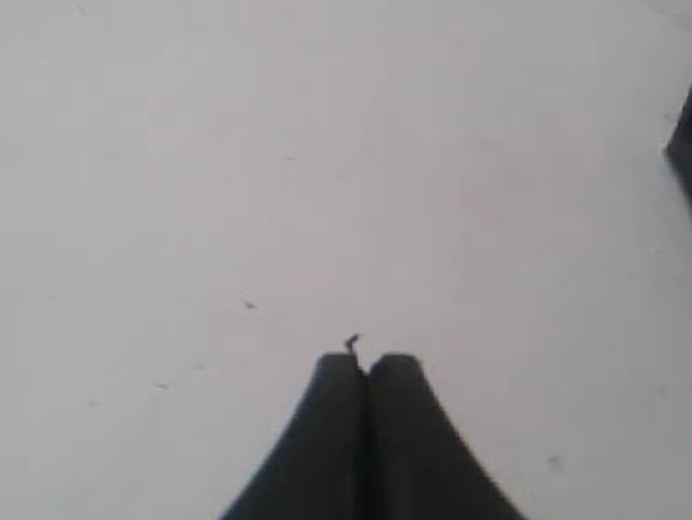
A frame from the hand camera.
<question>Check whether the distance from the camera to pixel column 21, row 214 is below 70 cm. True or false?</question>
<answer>true</answer>
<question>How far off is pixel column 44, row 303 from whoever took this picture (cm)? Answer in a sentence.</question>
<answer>In camera coordinates, pixel column 44, row 303 has a depth of 34.9 cm.</answer>
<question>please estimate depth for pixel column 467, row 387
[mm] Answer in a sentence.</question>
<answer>In this image, the depth of pixel column 467, row 387 is roughly 343 mm.</answer>
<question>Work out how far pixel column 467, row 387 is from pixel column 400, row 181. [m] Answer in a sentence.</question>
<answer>The 3D distance between pixel column 467, row 387 and pixel column 400, row 181 comes to 0.132 m.</answer>
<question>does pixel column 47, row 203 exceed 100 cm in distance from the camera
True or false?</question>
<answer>false</answer>
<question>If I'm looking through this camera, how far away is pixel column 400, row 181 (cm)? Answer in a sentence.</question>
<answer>Along the camera's viewing axis, pixel column 400, row 181 is 44.2 cm out.</answer>
